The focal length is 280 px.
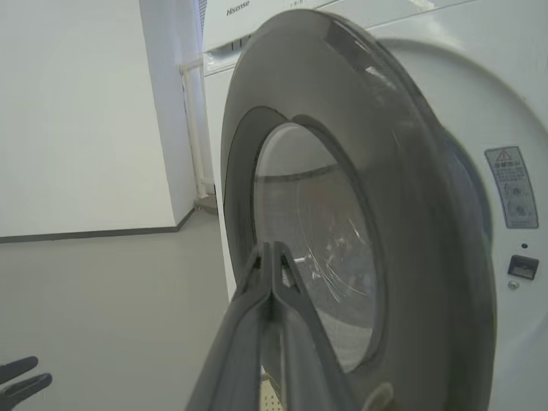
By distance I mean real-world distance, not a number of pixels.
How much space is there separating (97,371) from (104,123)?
1163 mm

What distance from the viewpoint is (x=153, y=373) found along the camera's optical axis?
2.191ft

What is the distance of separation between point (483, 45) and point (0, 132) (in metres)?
1.969

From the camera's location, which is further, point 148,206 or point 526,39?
point 148,206

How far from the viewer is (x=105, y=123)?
4.486 feet

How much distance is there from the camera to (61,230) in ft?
4.975

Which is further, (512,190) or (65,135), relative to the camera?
(65,135)

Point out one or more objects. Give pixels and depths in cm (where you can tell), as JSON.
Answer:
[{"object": "white pipe", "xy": [190, 125]}, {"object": "dark skirting", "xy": [45, 236]}, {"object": "white wall", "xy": [28, 115], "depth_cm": 133.8}]

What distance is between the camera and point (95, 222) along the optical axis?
1.514 m

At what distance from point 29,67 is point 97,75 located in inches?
13.49

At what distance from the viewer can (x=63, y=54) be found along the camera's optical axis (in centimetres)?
126.6

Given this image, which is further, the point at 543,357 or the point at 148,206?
the point at 148,206

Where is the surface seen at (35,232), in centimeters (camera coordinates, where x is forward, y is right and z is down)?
(150.9, -136.3, 15.3)

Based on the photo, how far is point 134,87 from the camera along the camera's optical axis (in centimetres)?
131.8

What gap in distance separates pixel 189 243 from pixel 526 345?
4.325 ft

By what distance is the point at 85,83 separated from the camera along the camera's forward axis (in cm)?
130.8

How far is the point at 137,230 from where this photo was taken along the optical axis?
155.5cm

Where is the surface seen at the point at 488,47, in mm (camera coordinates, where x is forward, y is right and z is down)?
(238, 185, -136)
